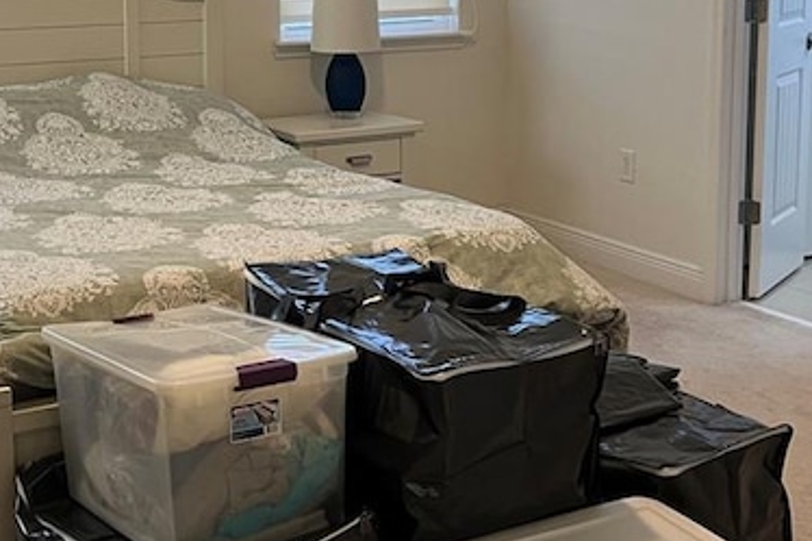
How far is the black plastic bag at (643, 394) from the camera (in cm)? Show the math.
Opposite edges: (596, 404), (681, 404)
Physical size ~ 17.5 cm
Size in the image = 681 - 596 = 85 px
Focal length ~ 1360 px
Distance from the camera = focal length * physical size / size in the image = 1360 * 17.5 / 85 = 280.0 cm
